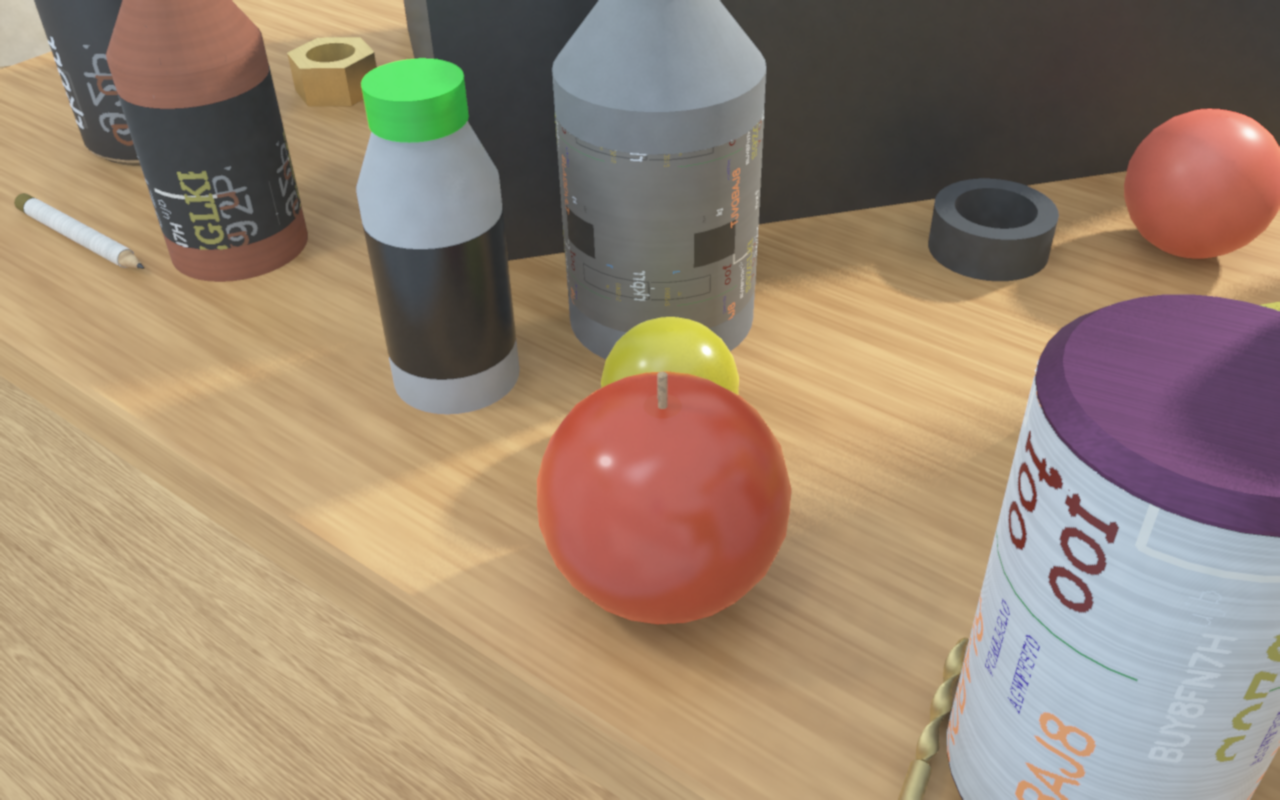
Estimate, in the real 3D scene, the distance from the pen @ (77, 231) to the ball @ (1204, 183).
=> 0.443 metres.
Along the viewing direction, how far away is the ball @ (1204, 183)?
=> 0.427 metres.
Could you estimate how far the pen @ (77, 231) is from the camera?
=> 0.483 metres.
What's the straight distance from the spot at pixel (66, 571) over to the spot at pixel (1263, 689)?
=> 1.417 metres.
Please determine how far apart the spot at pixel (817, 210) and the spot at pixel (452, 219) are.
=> 0.195 metres.
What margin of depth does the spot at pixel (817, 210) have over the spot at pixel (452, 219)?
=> 0.141 metres.
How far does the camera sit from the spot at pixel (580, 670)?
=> 0.313 metres.
